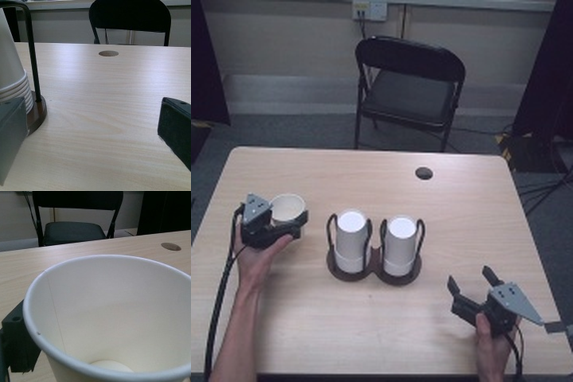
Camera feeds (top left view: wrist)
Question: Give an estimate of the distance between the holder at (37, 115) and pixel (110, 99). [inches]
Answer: 4 inches

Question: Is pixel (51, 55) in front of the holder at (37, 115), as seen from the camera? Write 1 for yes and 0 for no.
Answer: 0

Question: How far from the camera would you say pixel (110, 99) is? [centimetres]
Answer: That's 25 centimetres.

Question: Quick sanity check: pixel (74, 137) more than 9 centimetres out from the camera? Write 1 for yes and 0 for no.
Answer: 1

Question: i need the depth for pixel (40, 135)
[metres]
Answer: I'd say 0.19 metres.

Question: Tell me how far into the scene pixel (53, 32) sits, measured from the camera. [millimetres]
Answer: It's roughly 1594 millimetres from the lens.

